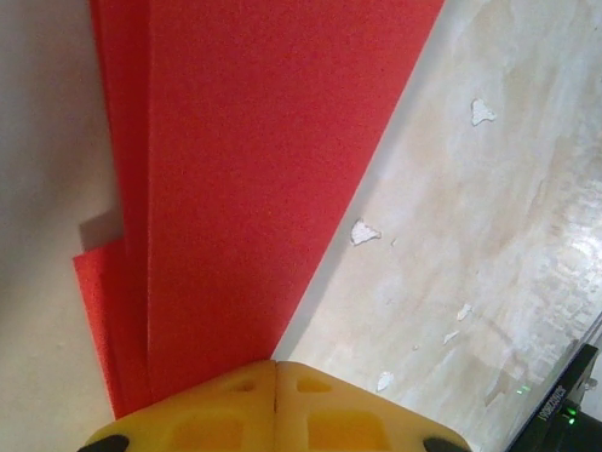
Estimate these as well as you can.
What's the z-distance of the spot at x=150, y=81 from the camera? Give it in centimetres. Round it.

5 centimetres or so.

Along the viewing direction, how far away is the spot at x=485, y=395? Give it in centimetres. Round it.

The camera is 23 centimetres from the spot at x=485, y=395.

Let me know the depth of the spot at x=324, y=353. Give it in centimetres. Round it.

Around 11 centimetres.

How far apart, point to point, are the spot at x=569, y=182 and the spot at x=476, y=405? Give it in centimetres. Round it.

Just about 11 centimetres.

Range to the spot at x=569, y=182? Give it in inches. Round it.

Estimated at 9 inches.

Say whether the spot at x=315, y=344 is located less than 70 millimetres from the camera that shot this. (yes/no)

No.

